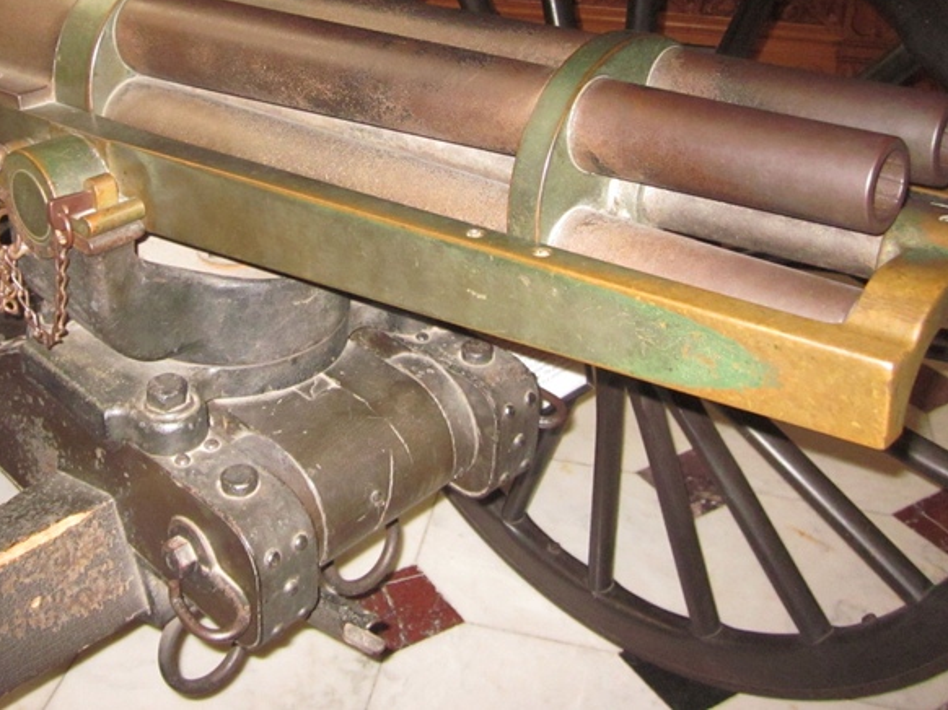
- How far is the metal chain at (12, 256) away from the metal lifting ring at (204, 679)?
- ~0.38 metres
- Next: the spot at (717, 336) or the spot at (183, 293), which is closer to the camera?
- the spot at (717, 336)
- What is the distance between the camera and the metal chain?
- ~1.51 metres
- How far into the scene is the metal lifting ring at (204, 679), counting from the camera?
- ~1.53 metres
